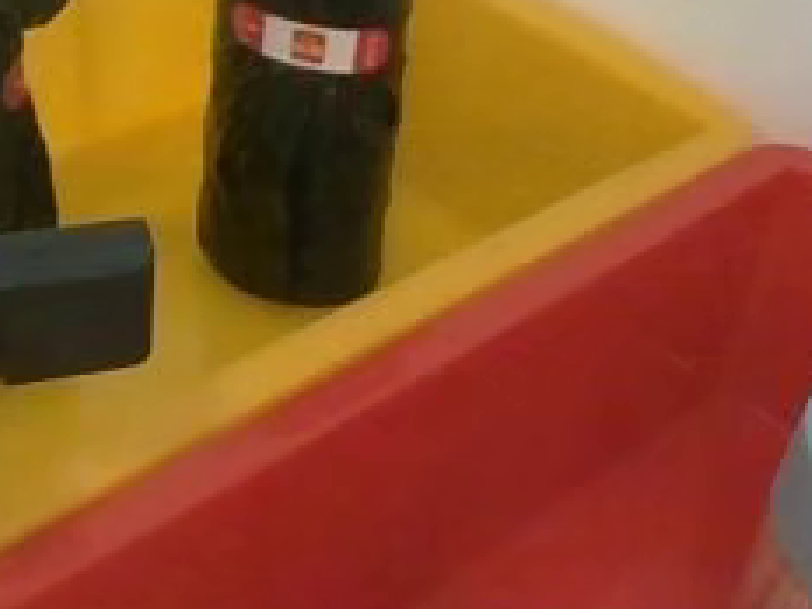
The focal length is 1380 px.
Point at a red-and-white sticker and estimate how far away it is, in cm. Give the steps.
Position in the image: (313, 47)
Edges: (235, 30), (387, 57)
Size in pixels = √((387 - 235)² + (57 - 30)²) = 154 px
Real size ≈ 3.4 cm
Distance from the camera = focal length · real size / size in pixels = 1380 · 3.4 / 154 = 30.5 cm
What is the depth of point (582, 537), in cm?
29.6
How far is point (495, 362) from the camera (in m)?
0.25
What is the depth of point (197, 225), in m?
0.36
